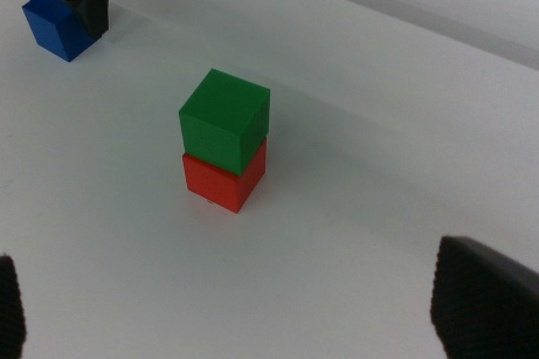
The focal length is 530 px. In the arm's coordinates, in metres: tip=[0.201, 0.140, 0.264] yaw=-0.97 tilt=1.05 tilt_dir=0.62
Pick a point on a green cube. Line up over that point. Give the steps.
Green cube: pixel (223, 112)
Where the gripper would land: below the image
Offset right in the image ≈ -0.001 m
Offset up in the image ≈ 0.216 m
Image right, in the arm's axes = (cos(yaw), sin(yaw)) = (cos(-0.97), sin(-0.97)) = (0.565, -0.825)
Image up, in the arm's axes = (-sin(yaw), cos(yaw)) = (0.825, 0.565)
Move = offset right × image right + offset up × image up = -0.001 × (0.565, -0.825) + 0.216 × (0.825, 0.565) = (0.178, 0.123) m
Target = tip + move = (0.201, 0.140) + (0.178, 0.123) = (0.379, 0.263) m
Length of the move = √(0.178² + 0.123²) = 0.216 m
Lined up before moving (within 0.02 m)? 0.216 ≥ 0.02, so no
